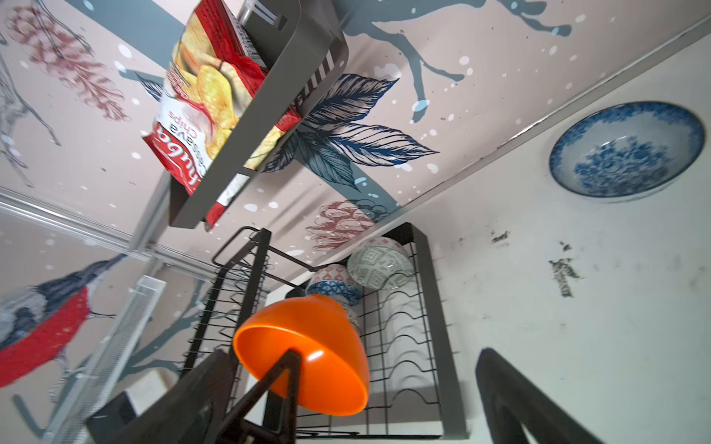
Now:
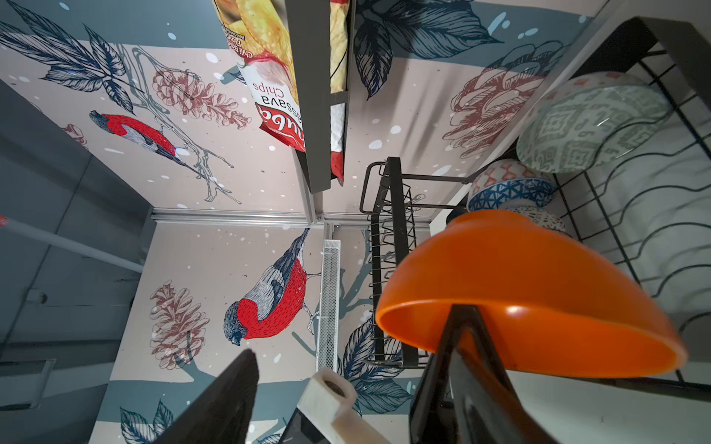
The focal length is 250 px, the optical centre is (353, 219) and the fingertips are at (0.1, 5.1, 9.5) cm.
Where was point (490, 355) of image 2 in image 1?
[293, 391]
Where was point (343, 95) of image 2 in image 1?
[252, 172]
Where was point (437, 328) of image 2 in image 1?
[269, 363]
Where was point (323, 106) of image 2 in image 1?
[232, 170]
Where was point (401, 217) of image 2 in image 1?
[256, 282]
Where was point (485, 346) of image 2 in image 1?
[293, 384]
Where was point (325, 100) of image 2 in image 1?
[236, 168]
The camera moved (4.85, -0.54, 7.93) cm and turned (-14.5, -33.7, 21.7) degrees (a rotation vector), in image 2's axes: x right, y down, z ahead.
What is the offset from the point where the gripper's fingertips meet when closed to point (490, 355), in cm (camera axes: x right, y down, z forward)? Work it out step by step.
Same point in image 1: (293, 391)
Lens distortion: small, but non-square pixels can throw off triangulation
Depth by eye ≈ 14.8 cm
Right of the camera ≈ 8.1 cm
Down from the camera ≈ 7.5 cm
From the fingertips = (right, down, depth) − fingertips = (8.1, 7.5, 14.8) − (0.1, 5.1, 9.5) = (8.0, 2.4, 5.3) cm
If I closed now, would that point be between the fingertips? no
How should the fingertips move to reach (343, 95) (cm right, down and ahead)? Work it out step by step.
Same point in image 1: (252, 172)
Lens distortion: small
Corrected for the turn = (252, 172) rotated by (14.5, 33.7, -21.7) degrees = (378, 122)
Shift in x = 378 − 343 = 35 px
Pixels from centre = 378 − 353 = 25 px
Depth = (focal length × move right − pixels from centre × move ahead) / shift = (250 × 4.85 − 25 × 7.93) / 35 = (1212.5 − 198.25) / 35 = 1014.25 / 35 = 29.0 cm
Right of the camera ≈ -1.2 cm
Down from the camera ≈ -13.4 cm
From the fingertips = (right, down, depth) − fingertips = (-1.2, -13.4, 29.0) − (0.1, 5.1, 9.5) = (-1.3, -18.5, 19.5) cm
If I closed now, would that point be between the fingertips? no
